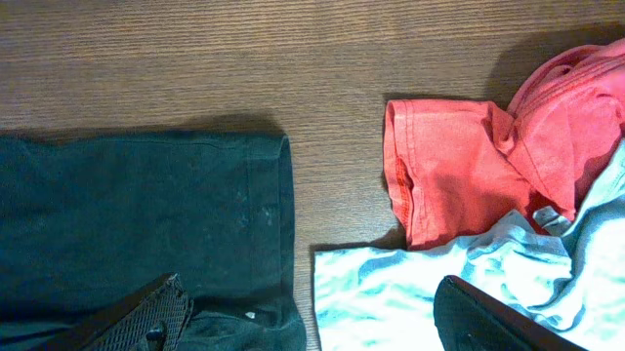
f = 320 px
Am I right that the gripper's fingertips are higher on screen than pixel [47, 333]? Yes.
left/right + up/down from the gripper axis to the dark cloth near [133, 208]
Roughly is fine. 133 mm to the left; 50 mm down.
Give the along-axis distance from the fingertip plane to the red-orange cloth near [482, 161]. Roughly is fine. ~159 mm.
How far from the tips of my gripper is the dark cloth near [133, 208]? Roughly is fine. ~194 mm.
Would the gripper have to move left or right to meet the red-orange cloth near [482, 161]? Right.
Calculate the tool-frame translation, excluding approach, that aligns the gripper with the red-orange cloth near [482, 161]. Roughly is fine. 135 mm to the right; 23 mm down.
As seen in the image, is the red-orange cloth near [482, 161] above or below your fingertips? Above.
